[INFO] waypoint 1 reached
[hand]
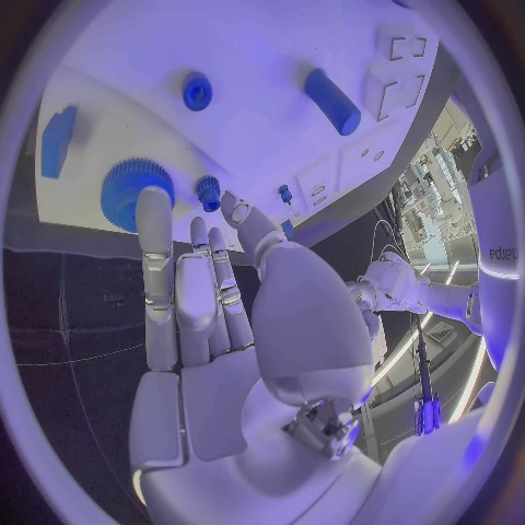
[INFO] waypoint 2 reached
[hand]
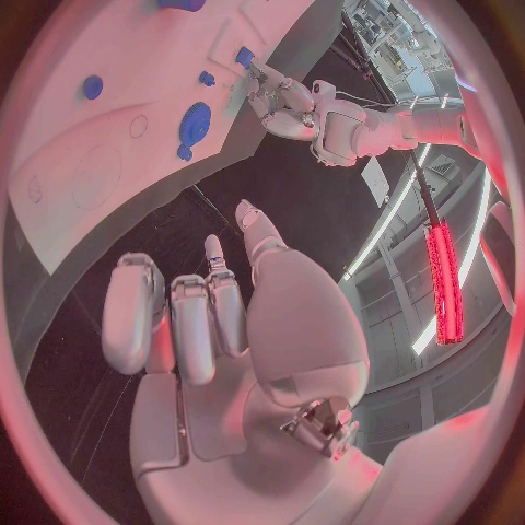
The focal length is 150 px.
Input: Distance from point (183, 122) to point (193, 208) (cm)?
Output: 65.7
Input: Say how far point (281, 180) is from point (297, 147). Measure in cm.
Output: 21.9
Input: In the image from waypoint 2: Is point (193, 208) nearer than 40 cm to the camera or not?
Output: nope
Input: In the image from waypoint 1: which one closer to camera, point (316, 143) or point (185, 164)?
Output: point (185, 164)
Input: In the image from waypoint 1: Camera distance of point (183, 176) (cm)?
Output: 10.6
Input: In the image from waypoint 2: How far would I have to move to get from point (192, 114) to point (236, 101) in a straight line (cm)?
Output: 14.5
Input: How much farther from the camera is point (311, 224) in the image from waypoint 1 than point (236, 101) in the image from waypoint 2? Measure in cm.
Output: 14.0
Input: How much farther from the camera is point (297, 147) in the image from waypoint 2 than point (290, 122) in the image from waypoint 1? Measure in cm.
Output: 76.7
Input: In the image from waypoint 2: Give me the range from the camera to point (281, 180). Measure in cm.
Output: 93.1
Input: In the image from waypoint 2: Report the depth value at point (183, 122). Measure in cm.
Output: 15.9
